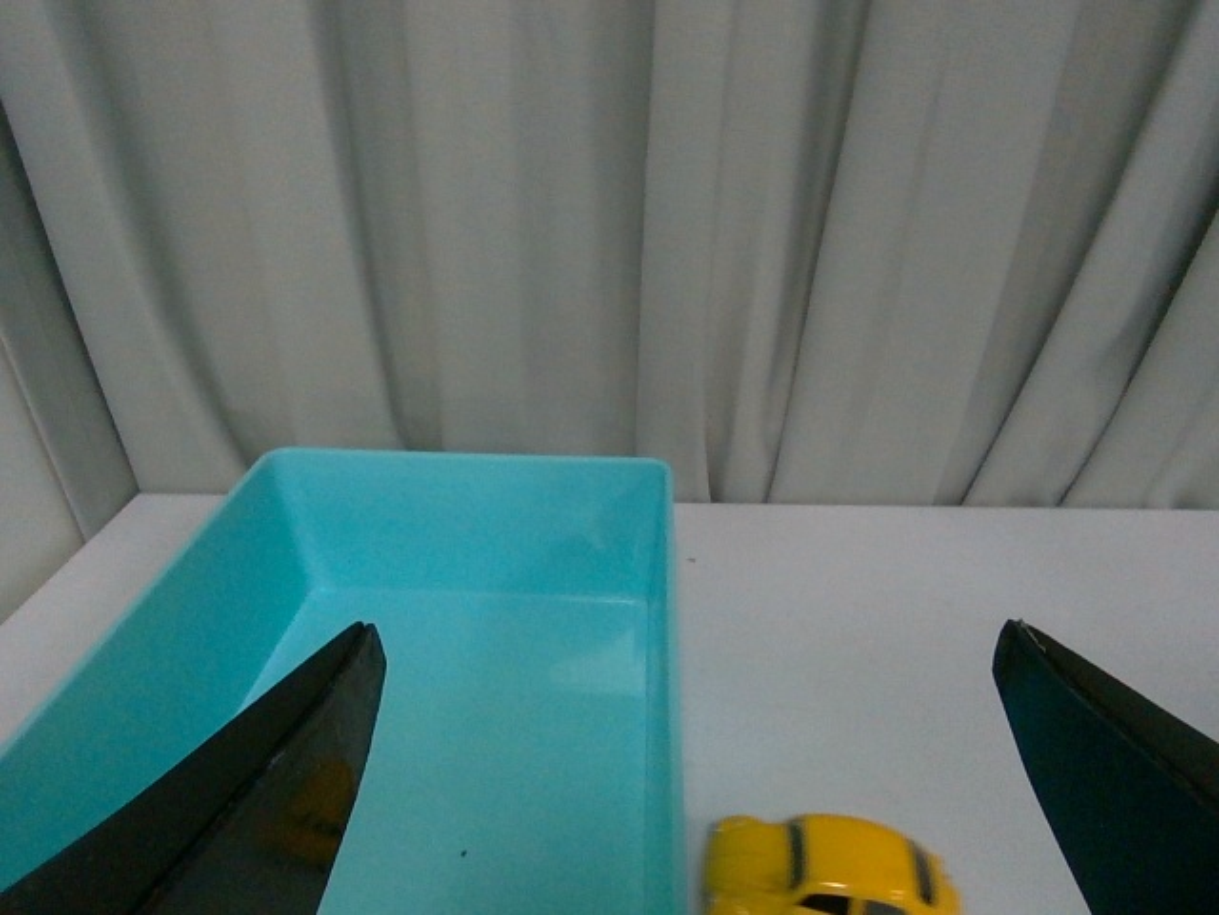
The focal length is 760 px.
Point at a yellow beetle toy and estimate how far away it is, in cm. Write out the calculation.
Location: (825, 868)
Opposite edges: (703, 864), (941, 864)
Size in pixels = 941 - 703 = 238 px
Actual size: about 9.6 cm
Distance from the camera = focal length * actual size / size in pixels = 760 * 9.6 / 238 = 30.7 cm
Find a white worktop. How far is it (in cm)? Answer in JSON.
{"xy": [896, 630], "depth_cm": 48.1}
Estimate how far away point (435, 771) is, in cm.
38.1
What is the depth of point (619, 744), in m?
0.40
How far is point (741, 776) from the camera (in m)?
0.39
